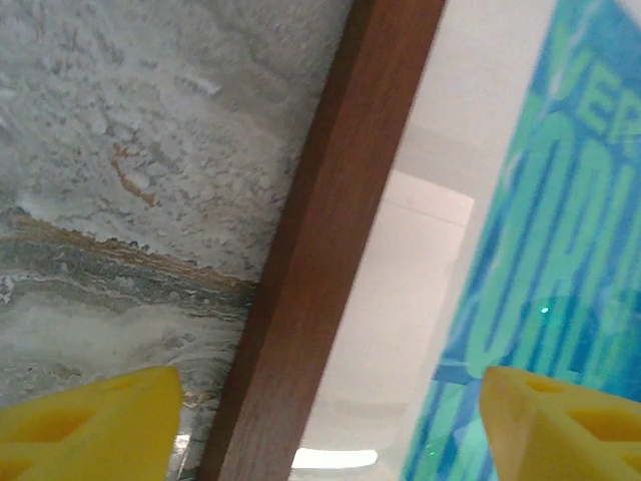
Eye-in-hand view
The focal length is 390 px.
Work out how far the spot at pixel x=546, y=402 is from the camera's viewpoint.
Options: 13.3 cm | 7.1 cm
7.1 cm
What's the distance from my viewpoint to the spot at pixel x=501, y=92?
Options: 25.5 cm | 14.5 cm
14.5 cm
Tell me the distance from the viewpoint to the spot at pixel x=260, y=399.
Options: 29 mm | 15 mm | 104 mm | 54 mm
104 mm
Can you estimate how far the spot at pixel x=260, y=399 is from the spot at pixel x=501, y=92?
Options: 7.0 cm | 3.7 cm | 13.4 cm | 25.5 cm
13.4 cm
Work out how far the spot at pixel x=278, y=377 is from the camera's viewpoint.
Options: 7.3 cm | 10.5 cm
10.5 cm
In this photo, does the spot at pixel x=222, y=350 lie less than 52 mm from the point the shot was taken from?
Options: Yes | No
No
